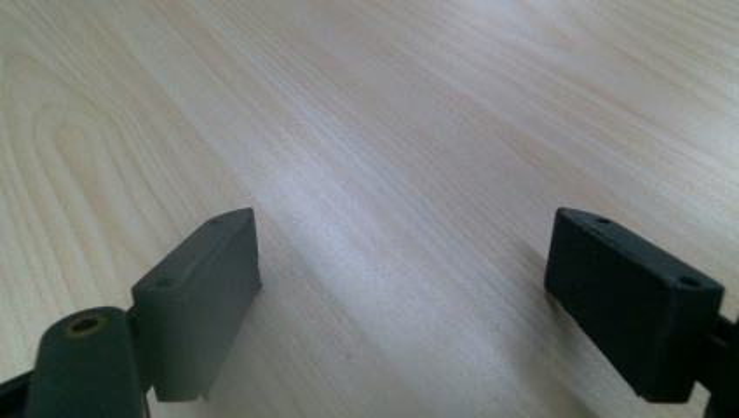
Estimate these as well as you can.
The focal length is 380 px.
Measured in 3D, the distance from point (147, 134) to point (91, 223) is 3 cm.
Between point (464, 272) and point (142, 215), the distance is 10 cm.
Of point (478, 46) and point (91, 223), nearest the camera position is point (91, 223).
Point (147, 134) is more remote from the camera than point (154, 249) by 2 cm.
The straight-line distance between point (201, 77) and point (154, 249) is 7 cm.
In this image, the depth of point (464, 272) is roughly 10 cm.
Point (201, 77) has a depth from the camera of 14 cm.
